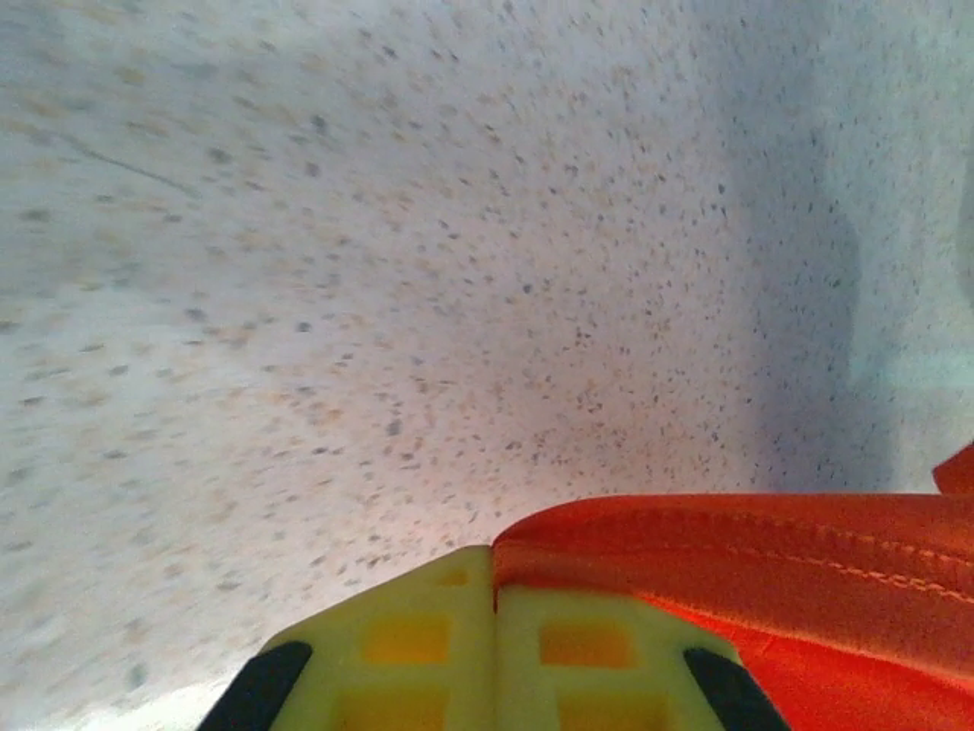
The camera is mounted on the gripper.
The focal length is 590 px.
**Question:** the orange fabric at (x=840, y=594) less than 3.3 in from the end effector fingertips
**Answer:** Yes.

